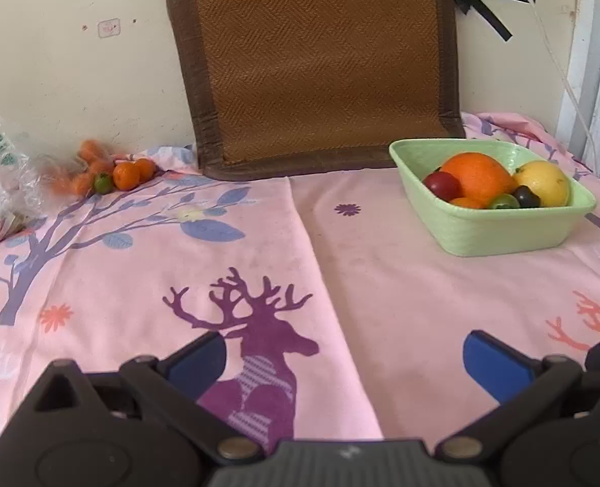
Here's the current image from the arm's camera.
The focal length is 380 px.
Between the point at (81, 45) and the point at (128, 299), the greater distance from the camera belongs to the point at (81, 45).
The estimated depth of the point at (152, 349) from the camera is 23.3 centimeters.
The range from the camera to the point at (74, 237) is 35.7 centimeters.
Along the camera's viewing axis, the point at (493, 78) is 52.0 centimeters out.
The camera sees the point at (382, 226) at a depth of 34.1 centimeters.
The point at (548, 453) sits 4.6 centimeters from the camera.
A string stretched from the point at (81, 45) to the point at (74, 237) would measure 28.4 centimeters.
